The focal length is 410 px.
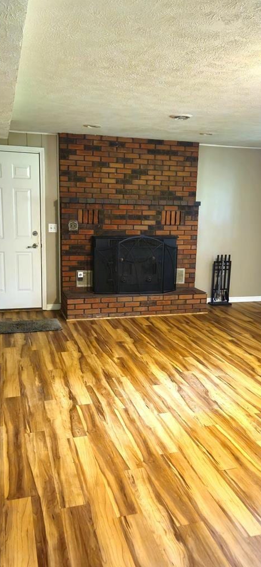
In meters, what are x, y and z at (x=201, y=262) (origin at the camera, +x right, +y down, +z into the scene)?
(1.08, -0.32, 6.21)

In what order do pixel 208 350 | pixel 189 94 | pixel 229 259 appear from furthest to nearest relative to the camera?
pixel 229 259, pixel 208 350, pixel 189 94

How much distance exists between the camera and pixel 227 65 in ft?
8.51

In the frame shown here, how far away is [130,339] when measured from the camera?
4422mm

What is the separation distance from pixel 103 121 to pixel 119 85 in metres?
1.37

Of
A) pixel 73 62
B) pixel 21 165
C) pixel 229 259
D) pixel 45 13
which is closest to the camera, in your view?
pixel 45 13

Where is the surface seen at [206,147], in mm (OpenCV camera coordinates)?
(1099, -1947, 5968)

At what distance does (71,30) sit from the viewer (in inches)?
83.6

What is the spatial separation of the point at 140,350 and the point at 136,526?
7.66 feet

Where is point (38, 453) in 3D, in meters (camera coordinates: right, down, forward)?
(-0.52, 0.96, 2.31)

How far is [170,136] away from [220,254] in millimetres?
1930

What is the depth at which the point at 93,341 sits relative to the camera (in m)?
4.33

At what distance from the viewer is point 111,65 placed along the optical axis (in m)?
2.63

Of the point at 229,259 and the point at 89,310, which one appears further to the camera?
the point at 229,259

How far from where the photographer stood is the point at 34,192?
5.35 m

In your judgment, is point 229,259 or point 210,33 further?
point 229,259

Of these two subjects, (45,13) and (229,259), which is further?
(229,259)

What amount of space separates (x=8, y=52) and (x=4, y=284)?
3.71 m

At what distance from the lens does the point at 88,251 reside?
554 centimetres

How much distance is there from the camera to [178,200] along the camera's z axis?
5804mm

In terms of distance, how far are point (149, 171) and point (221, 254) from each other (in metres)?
1.70

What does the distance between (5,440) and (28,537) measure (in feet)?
2.59

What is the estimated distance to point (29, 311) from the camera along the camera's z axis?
5522 millimetres
